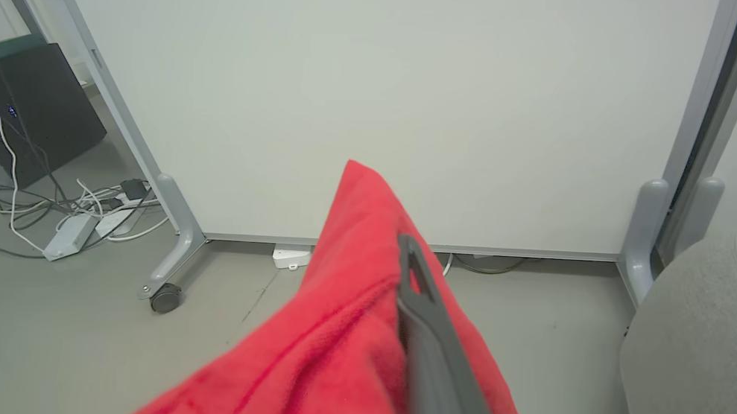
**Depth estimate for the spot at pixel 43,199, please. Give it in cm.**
Roughly 137.8 cm from the viewpoint.

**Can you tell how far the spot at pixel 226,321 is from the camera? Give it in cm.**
The camera is 76.8 cm from the spot at pixel 226,321.

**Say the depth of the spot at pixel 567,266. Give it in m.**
0.743 m, roughly.

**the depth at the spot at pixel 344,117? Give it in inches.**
Looks like 24.9 in.

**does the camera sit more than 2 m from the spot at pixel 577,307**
No

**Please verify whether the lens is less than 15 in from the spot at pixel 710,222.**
No

